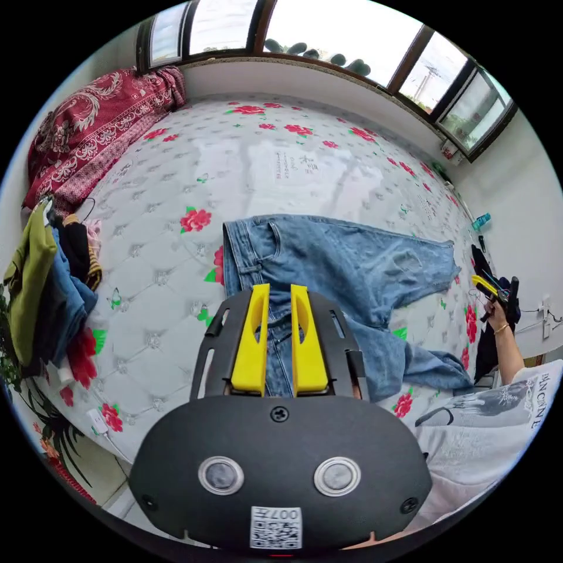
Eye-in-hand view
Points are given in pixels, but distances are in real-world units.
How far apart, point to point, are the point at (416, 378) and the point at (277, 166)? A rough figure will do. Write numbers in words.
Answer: Seventy-eight centimetres.
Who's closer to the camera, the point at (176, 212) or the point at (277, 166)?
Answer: The point at (176, 212).
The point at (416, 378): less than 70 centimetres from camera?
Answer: Yes.
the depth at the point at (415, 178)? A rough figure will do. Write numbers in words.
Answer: Seventy-two centimetres.
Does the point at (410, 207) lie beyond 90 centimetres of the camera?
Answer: No.
